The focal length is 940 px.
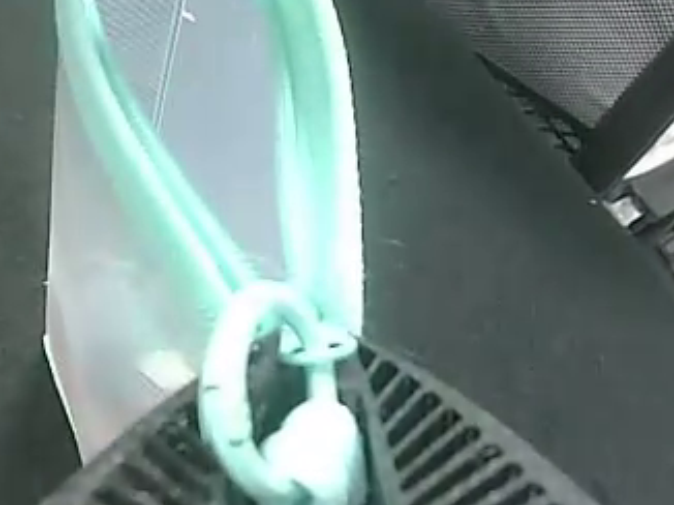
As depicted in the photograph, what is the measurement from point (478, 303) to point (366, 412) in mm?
333

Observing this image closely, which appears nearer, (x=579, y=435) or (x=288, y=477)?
(x=288, y=477)

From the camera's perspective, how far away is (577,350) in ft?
1.479

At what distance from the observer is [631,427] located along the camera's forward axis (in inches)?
17.17

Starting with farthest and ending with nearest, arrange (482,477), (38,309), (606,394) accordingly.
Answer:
(606,394) → (38,309) → (482,477)

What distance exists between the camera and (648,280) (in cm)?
50.6

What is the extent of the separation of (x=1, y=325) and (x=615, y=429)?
0.269 m

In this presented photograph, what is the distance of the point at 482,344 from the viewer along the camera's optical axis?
0.427 m

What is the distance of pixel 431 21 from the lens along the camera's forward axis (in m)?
0.560

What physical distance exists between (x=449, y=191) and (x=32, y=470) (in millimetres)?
251

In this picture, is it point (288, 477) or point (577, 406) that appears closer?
point (288, 477)

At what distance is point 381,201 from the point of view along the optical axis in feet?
1.486

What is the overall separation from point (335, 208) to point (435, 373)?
0.277 metres

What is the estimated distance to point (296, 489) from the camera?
0.108 m

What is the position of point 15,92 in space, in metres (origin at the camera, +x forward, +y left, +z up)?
(0.398, 0.134, 0.067)

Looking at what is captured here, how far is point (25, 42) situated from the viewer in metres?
0.416

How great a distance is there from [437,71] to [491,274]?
140 mm

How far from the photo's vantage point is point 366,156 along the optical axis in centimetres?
46.7

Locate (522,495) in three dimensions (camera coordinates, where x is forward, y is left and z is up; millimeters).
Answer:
(97, -19, -25)

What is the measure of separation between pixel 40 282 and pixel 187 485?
0.270 meters

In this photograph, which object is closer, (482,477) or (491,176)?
(482,477)

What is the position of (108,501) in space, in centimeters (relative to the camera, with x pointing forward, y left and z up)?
(9.8, 2.3, -2.5)

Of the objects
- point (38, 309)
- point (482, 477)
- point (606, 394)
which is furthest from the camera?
point (606, 394)
